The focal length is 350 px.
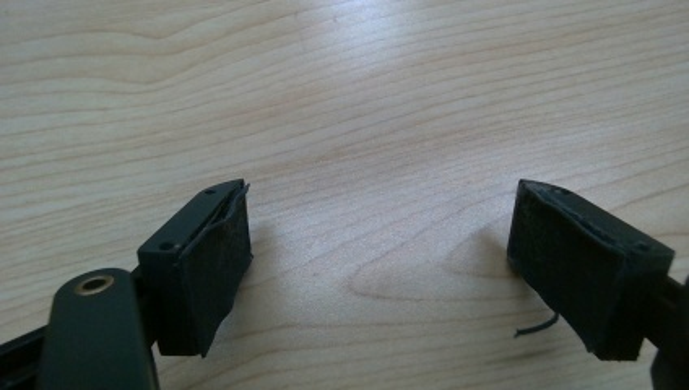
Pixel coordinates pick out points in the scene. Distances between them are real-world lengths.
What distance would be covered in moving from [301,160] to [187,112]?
4.8 cm

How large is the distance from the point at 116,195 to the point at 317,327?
0.081m

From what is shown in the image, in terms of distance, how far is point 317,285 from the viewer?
10.5 centimetres

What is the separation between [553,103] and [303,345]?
12.3 centimetres

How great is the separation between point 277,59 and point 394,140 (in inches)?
2.37

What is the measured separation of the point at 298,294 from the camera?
0.104 m

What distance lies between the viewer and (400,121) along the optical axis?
0.130 m

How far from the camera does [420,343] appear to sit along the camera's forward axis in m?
0.097

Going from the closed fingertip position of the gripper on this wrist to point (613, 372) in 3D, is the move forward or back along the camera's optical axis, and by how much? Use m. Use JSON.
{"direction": "back", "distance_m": 0.025}

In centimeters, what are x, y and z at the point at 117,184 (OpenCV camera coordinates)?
(-7.7, -0.4, 11.9)

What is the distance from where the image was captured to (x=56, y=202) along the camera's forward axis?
11.7 centimetres

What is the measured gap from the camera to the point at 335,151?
0.124m

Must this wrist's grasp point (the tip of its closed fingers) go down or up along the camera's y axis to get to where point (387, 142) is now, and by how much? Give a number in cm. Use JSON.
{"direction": "up", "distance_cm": 2.6}

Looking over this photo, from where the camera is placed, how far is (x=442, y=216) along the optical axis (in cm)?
11.3

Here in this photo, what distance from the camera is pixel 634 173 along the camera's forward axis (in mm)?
119

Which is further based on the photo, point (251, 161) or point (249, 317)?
point (251, 161)

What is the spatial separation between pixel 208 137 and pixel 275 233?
1.79 inches

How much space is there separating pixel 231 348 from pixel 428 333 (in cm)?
5.5

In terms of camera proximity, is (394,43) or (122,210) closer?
(122,210)

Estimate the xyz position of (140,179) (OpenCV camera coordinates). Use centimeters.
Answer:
(-7.0, -0.5, 12.0)

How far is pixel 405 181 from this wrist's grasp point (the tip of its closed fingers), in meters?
0.017

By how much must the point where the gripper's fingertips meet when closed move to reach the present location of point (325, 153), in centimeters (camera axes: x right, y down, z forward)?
(-1.6, -2.2, 1.1)

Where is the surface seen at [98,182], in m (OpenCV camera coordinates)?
(-0.084, -0.004, 0.120)

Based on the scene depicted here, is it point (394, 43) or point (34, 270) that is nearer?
point (34, 270)

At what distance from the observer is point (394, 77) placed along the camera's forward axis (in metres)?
0.139
